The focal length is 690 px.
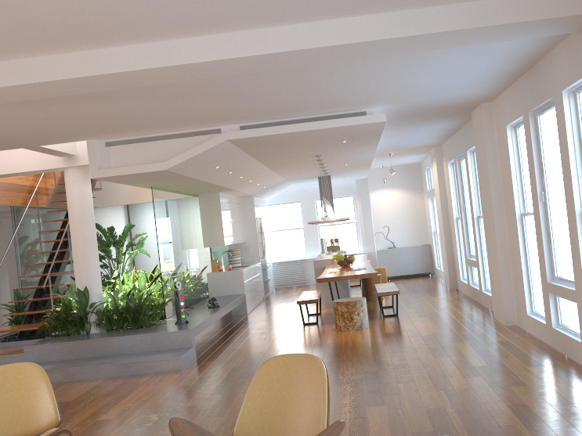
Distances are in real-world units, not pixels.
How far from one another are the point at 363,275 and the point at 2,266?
718cm

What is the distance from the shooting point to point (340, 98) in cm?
703

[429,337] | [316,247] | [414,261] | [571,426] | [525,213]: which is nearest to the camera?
[571,426]

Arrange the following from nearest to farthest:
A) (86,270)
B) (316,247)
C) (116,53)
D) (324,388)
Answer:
(324,388) → (116,53) → (86,270) → (316,247)

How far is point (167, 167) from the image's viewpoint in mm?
7927

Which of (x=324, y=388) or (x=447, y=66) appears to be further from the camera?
(x=447, y=66)

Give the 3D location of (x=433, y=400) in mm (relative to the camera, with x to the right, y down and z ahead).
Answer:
(1105, 1414, 5344)

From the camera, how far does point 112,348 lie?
334 inches

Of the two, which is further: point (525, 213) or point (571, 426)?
point (525, 213)

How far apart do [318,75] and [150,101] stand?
153cm

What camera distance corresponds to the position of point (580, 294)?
576cm

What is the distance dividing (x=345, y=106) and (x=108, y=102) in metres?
2.62

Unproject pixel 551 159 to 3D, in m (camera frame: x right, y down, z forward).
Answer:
(2.43, -0.55, 6.43)

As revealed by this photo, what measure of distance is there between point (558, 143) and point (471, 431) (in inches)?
115

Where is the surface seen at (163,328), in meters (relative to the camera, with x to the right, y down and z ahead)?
(-1.61, 1.40, 8.82)

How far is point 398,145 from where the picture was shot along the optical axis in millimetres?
12219

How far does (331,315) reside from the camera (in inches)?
440

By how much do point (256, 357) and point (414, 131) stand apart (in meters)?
4.39

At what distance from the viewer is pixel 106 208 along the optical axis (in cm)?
1363

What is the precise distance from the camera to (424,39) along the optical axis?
15.5ft

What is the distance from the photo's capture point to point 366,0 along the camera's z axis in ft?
14.1

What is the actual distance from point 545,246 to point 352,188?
11.0 metres

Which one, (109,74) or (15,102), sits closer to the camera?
(109,74)
